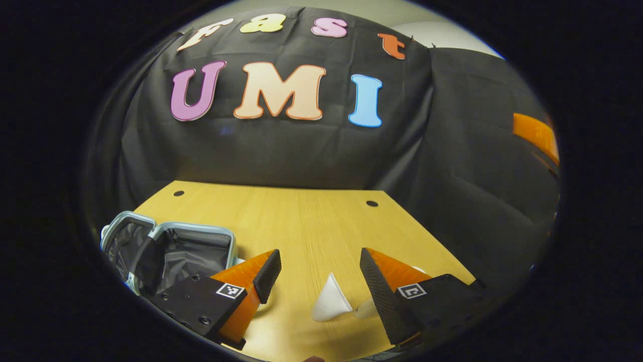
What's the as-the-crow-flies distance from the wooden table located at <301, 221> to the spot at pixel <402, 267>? 40.6cm
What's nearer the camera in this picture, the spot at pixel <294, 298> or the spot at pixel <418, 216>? The spot at pixel <294, 298>
